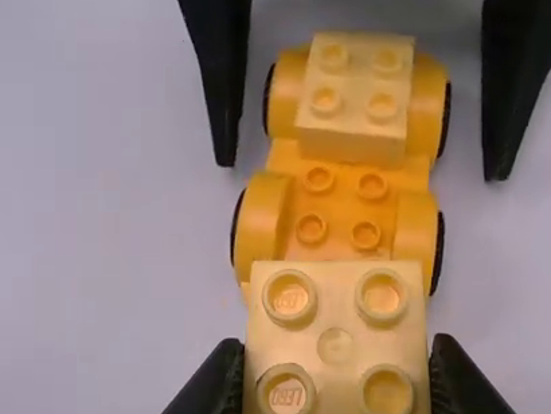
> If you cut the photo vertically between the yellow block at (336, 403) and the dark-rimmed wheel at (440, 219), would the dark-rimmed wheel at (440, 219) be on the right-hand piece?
Yes
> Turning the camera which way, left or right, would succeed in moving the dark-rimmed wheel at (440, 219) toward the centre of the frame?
Right
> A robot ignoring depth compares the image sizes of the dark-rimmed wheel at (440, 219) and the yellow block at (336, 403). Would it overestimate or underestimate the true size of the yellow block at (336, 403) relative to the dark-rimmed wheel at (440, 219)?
Overestimate
